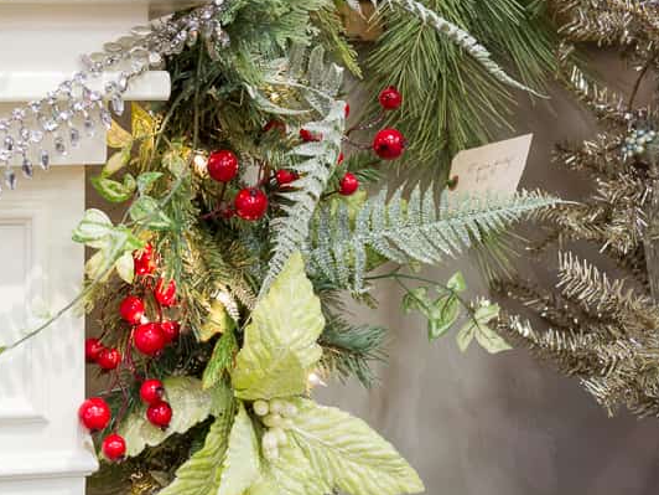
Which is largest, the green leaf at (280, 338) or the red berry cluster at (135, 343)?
red berry cluster
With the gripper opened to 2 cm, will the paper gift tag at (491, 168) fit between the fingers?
nope
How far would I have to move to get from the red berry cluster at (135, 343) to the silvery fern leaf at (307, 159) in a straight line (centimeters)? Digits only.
20.3
